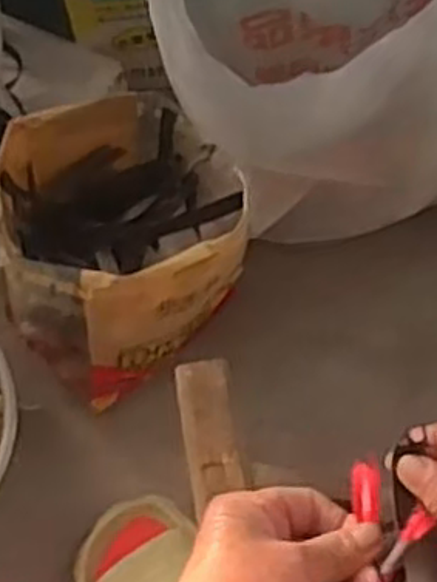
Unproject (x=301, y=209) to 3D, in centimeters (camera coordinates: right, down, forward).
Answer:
(7.6, -7.4, 87.0)

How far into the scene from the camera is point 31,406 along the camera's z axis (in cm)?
84.2

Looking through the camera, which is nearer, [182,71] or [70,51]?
[182,71]

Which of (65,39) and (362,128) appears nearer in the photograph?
(362,128)

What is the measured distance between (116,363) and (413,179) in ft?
0.971

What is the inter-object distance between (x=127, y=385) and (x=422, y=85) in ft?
1.199

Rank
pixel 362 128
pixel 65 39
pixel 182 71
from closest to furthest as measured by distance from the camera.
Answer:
1. pixel 182 71
2. pixel 362 128
3. pixel 65 39

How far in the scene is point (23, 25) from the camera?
3.170 feet

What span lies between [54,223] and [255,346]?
8.41 inches

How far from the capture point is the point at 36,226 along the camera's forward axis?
78.7cm

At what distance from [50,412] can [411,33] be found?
0.434 metres

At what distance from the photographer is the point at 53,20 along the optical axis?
958 mm

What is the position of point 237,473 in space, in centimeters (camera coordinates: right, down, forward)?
(1.2, 10.7, 58.5)

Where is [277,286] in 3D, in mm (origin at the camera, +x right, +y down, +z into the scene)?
(53, -4, 870)

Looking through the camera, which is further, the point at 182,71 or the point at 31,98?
the point at 31,98

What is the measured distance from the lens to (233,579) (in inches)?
15.90

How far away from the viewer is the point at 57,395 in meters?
0.852

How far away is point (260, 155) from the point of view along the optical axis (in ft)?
2.627

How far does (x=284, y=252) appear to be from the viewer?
876mm

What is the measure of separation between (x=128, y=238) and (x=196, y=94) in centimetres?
12.3

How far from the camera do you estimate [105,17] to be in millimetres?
932

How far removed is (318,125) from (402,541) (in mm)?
395

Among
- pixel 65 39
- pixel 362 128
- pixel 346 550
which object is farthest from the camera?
pixel 65 39
